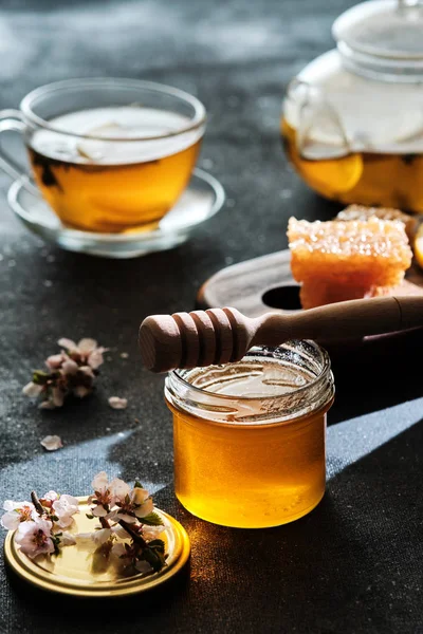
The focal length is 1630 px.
Question: What does the glass saucer measure lengthwise? Tell me briefly.
Answer: I'd guess 12.2 centimeters.

Question: Tell me: the glass honey jar near (252, 435) or the flower branch near (67, 373), which is nearer the camera? Tell me briefly.
Answer: The glass honey jar is closest.

Question: Please tell me the depth of the glass saucer as seen from the camera. Tell me briefly.
Answer: 98.8 centimeters from the camera.

